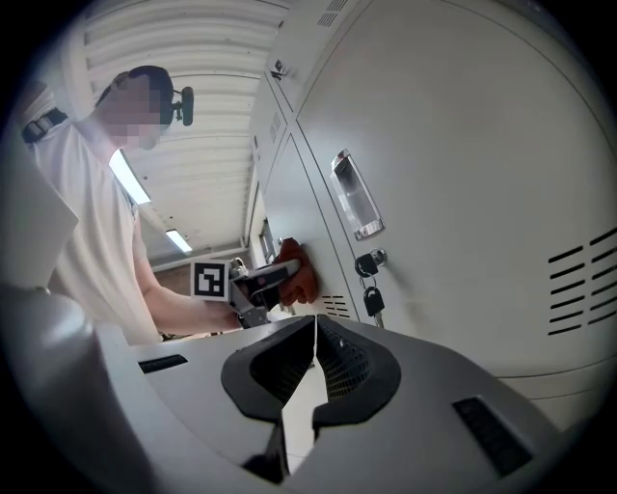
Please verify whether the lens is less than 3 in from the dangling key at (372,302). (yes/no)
no
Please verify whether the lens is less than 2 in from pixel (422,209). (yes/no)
no
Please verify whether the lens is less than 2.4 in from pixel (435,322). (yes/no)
no
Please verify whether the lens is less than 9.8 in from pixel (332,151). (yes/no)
yes
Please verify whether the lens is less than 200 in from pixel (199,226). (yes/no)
yes
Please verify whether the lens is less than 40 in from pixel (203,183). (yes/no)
no
